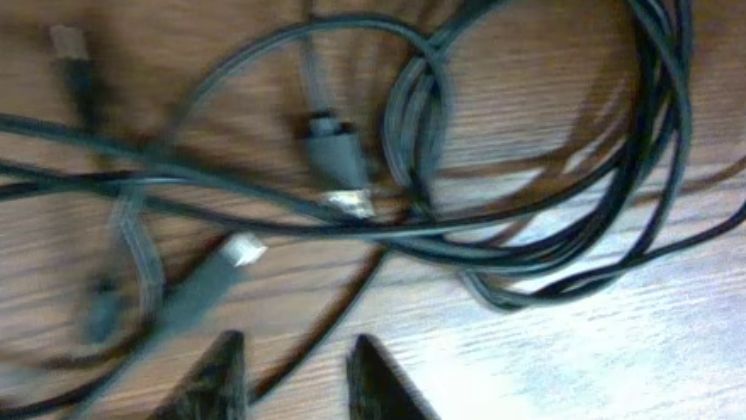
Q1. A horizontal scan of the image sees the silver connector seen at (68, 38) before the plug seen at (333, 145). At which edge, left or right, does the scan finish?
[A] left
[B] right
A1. [B] right

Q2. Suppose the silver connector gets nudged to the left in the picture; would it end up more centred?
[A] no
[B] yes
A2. [A] no

